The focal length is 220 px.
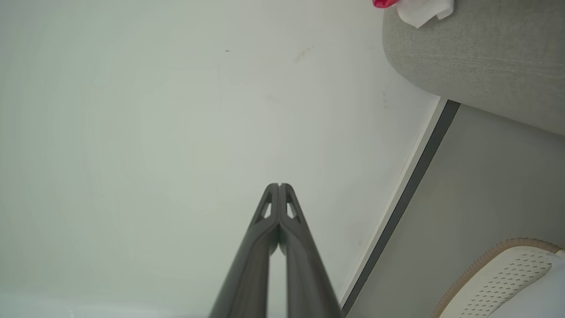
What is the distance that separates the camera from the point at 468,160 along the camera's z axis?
0.503 m

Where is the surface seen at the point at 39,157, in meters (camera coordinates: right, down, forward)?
(-0.650, -0.054, 0.550)

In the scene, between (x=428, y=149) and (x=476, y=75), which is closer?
(x=476, y=75)

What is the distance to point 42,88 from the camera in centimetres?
47.0

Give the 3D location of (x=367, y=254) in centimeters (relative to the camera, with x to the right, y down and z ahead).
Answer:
(31.5, 27.9, 76.8)

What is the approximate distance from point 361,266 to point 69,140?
984 millimetres

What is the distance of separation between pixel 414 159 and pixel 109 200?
890 mm

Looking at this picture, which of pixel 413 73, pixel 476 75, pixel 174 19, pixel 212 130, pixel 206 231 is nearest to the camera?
pixel 476 75

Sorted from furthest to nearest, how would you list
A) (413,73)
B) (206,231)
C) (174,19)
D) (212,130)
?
(206,231) > (212,130) > (174,19) > (413,73)

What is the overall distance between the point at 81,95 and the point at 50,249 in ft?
1.971

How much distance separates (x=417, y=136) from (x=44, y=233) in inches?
46.92

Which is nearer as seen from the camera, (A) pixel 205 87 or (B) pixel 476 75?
(B) pixel 476 75

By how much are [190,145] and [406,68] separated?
0.495 metres

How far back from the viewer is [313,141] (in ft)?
1.848

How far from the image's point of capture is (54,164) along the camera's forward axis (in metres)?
0.563

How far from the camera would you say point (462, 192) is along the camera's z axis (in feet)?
1.673

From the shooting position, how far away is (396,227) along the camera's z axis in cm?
73.2

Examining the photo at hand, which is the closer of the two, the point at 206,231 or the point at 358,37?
the point at 358,37

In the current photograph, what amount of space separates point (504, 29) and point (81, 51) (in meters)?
0.688

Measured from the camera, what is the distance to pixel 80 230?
677 millimetres

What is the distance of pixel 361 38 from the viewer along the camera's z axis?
456 mm

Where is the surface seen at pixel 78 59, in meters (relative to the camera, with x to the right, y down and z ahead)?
(-0.442, -0.258, 0.450)

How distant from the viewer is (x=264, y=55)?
0.466 metres
